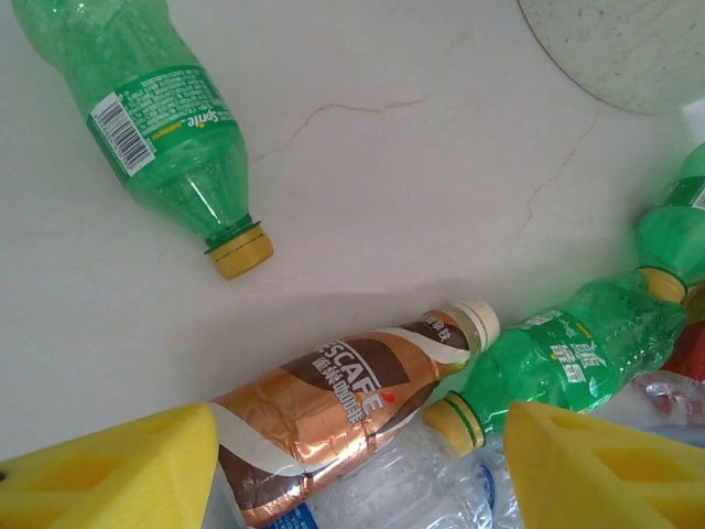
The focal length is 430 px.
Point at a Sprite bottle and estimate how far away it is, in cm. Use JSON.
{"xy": [166, 122], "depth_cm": 17.9}
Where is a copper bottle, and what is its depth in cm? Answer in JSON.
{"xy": [343, 409], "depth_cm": 18.3}
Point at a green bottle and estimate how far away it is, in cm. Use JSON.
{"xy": [573, 357], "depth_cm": 22.0}
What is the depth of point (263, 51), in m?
0.26
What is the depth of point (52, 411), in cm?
20.2
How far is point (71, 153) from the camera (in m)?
0.22
